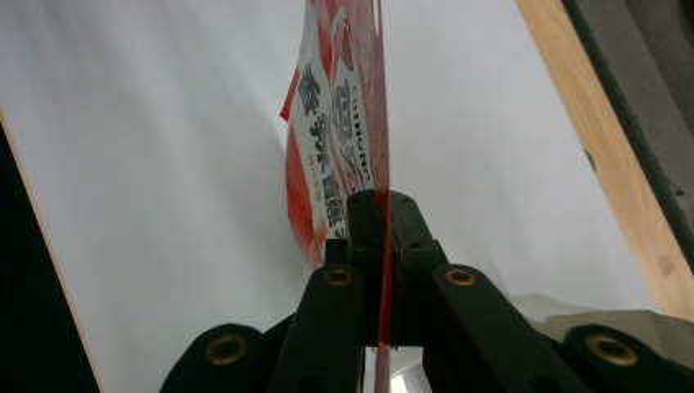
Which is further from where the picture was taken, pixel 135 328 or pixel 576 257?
pixel 576 257

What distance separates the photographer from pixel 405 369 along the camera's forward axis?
0.30 m

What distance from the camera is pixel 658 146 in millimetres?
1221

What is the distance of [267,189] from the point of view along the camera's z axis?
0.30 m

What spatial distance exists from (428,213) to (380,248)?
26.2 centimetres

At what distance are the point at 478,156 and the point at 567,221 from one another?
117 mm

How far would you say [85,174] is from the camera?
276 mm

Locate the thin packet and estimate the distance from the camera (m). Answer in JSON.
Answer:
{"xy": [341, 123], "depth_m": 0.137}

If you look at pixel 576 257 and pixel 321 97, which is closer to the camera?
pixel 321 97

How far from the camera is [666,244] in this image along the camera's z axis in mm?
415

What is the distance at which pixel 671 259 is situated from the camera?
0.41 meters

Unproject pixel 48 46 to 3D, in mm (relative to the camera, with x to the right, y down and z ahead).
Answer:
(-241, -121, 285)

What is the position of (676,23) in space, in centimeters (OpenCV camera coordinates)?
(124.3, -64.8, 133.5)

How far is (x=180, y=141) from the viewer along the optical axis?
0.30 meters

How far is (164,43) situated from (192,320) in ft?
0.77

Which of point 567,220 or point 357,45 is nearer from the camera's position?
point 357,45

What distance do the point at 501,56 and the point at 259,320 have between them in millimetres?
358

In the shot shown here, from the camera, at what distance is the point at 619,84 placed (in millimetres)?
1229
